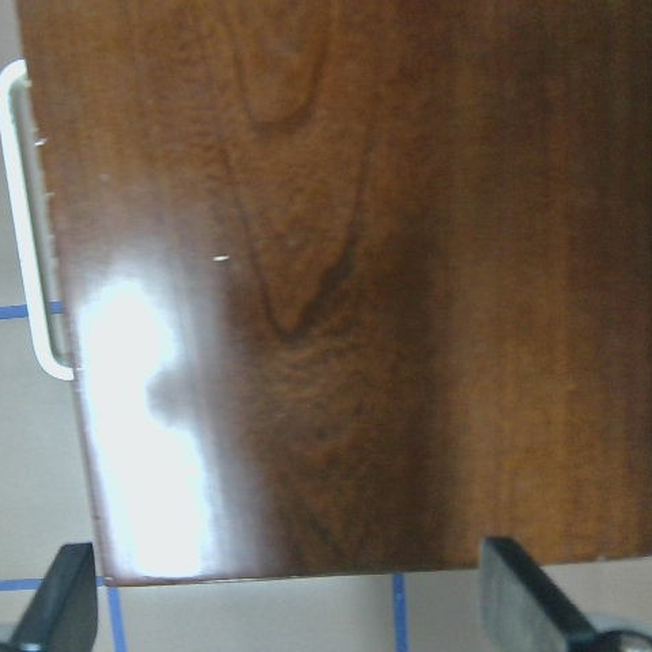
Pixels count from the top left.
Q1. Shift needed to aim at the white handle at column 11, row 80, excluding any forward motion, in mm?
A1. 127 millimetres left / 164 millimetres up

Q2. gripper pushed 270 millimetres where it points... still short of the white handle? True or false?
A2. False

